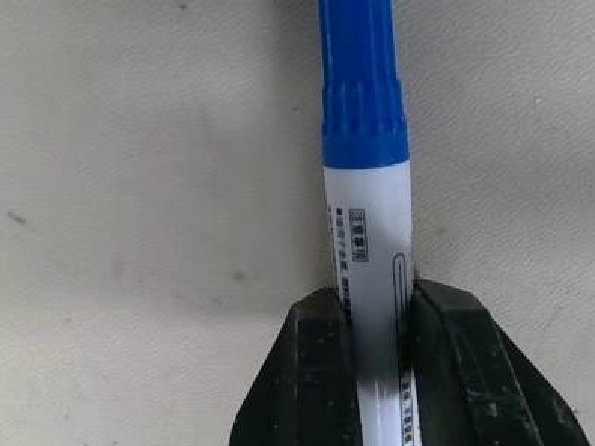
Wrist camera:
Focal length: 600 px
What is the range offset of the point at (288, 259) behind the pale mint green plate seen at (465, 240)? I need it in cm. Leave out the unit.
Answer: can't see any pale mint green plate
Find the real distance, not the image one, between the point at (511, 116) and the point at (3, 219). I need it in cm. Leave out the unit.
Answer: 9.2
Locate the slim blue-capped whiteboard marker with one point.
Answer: (366, 190)
